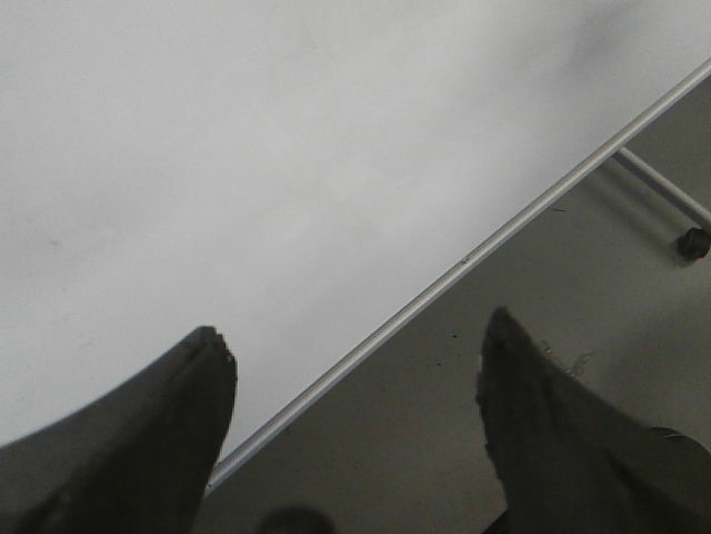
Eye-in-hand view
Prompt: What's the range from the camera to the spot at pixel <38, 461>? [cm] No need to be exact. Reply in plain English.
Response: The spot at pixel <38, 461> sits 7 centimeters from the camera.

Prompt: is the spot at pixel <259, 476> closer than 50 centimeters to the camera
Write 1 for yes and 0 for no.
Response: 0

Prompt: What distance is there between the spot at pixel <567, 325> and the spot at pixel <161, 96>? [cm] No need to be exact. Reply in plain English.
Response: As the crow flies, the spot at pixel <567, 325> to the spot at pixel <161, 96> is 106 centimeters.

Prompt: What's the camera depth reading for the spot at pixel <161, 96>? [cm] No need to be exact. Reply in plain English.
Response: The depth of the spot at pixel <161, 96> is 31 centimeters.

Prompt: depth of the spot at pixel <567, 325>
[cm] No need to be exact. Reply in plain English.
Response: The estimated depth of the spot at pixel <567, 325> from the camera is 117 centimeters.

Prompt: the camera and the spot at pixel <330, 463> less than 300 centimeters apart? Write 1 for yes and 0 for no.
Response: 1

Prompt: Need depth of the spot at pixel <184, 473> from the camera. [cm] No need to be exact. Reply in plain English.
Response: From the viewpoint of this photo, the spot at pixel <184, 473> is 9 centimeters away.

